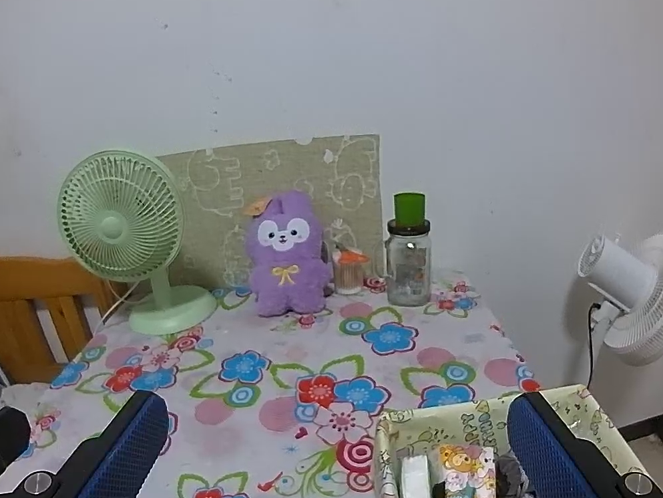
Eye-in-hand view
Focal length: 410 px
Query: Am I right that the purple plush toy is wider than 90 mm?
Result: yes
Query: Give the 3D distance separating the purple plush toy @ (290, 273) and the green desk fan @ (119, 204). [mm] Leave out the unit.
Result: 300
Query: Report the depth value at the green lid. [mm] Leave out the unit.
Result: 645
